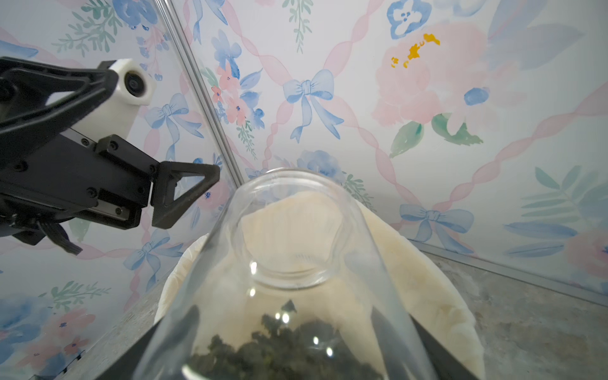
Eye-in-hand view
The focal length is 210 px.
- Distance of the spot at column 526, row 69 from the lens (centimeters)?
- 31.0cm
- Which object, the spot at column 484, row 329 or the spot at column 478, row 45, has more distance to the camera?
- The spot at column 484, row 329
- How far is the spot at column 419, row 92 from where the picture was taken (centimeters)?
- 39.9cm
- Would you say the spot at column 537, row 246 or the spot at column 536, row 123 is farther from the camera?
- The spot at column 537, row 246
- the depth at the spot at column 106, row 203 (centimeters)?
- 18.0cm
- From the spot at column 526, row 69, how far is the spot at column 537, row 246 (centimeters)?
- 31.9cm
